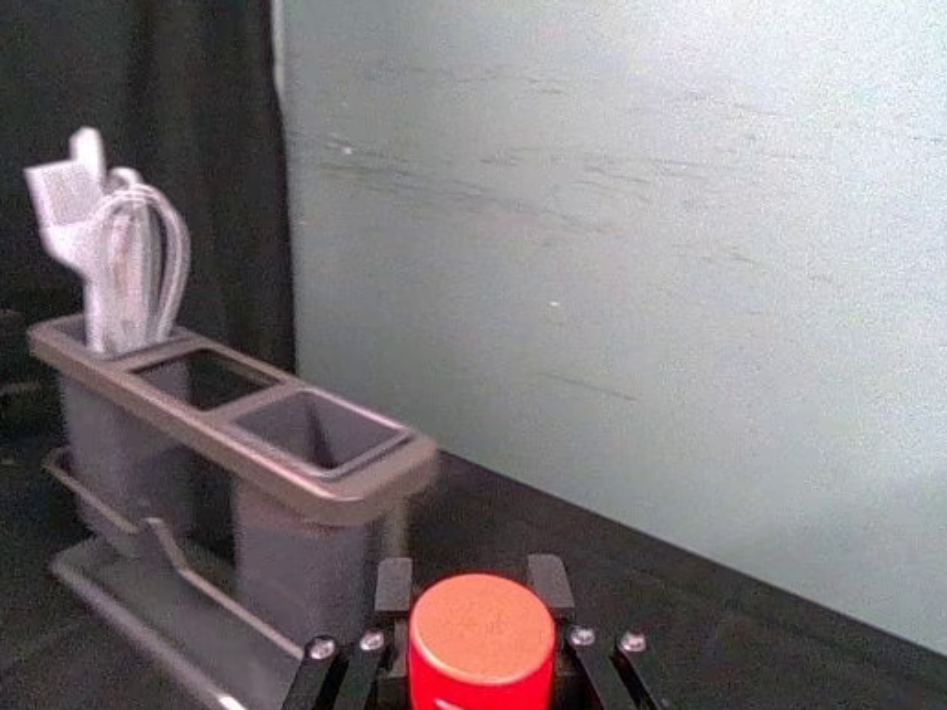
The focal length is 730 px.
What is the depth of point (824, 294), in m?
0.680
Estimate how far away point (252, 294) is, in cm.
107.9
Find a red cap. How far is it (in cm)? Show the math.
Position in the image: (481, 628)
Opposite edges: (408, 654), (553, 654)
Apparent size = 553 − 408 = 145 px
Real size ≈ 2.4 cm
Depth = focal length × real size ÷ apparent size = 730 × 2.4 ÷ 145 = 12.1 cm
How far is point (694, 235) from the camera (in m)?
0.740
